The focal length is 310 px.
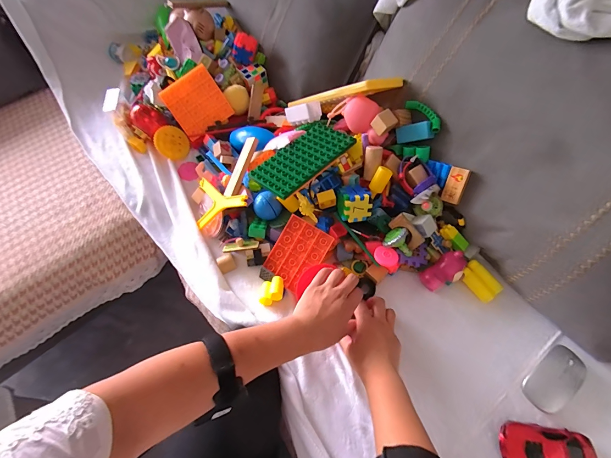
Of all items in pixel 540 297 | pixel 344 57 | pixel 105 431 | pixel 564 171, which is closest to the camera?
pixel 105 431

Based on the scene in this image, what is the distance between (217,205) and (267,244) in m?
0.123

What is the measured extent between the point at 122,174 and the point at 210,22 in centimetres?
45.1

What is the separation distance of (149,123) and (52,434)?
670 millimetres

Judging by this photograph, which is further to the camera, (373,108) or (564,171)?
(373,108)

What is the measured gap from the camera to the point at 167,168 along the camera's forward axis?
0.724 metres

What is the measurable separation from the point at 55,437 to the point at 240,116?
2.215 ft

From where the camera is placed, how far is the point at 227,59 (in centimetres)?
75.4

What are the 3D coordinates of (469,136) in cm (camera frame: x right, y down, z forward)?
(27.4, -15.5, 51.4)

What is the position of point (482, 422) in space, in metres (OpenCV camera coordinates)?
(0.264, 0.288, 0.457)

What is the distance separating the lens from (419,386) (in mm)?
492

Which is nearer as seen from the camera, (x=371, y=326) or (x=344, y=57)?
(x=371, y=326)

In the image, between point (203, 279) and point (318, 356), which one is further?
point (203, 279)

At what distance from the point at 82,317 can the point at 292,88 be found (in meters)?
0.735

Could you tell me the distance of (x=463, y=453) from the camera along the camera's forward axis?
435mm

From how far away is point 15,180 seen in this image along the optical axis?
738mm

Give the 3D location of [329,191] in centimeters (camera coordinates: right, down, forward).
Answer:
(4.4, -6.8, 55.1)

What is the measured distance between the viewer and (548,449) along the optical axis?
418 millimetres

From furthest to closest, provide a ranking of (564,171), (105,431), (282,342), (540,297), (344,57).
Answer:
1. (344,57)
2. (540,297)
3. (564,171)
4. (282,342)
5. (105,431)

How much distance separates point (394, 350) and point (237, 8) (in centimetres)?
87.3

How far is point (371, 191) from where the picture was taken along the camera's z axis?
0.548 metres

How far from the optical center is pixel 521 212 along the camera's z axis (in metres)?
0.479

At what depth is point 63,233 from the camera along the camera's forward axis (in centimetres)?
65.7
